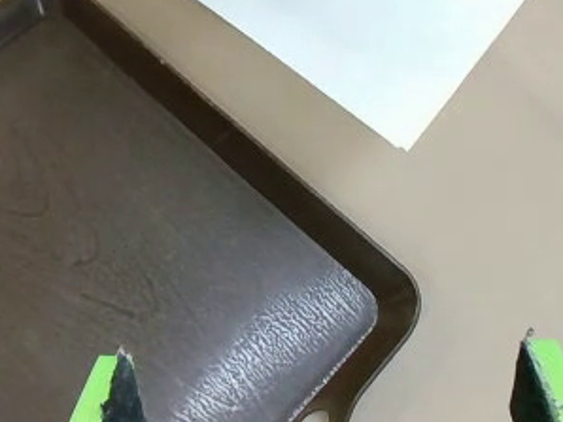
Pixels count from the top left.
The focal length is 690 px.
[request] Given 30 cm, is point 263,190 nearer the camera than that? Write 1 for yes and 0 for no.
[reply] 0
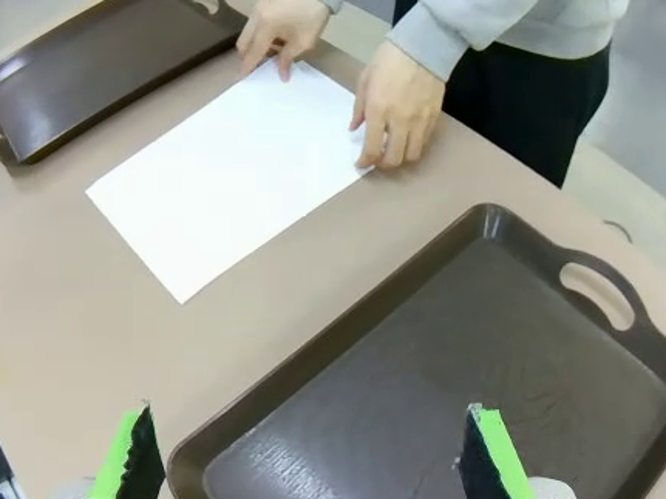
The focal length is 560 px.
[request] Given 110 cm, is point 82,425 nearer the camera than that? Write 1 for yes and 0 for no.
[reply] 1
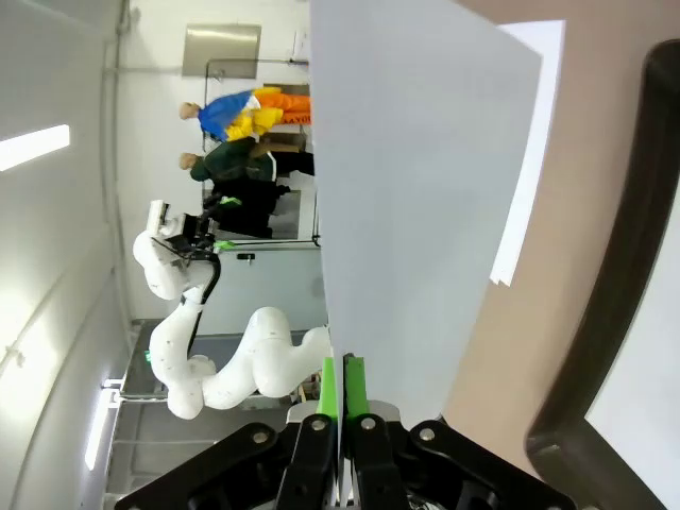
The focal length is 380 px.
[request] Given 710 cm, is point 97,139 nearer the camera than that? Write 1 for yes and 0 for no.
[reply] 1
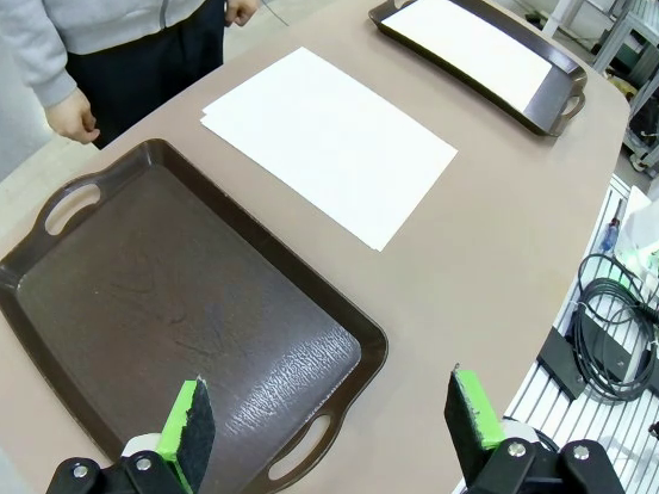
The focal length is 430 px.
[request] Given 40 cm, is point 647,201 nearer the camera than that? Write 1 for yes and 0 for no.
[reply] 0
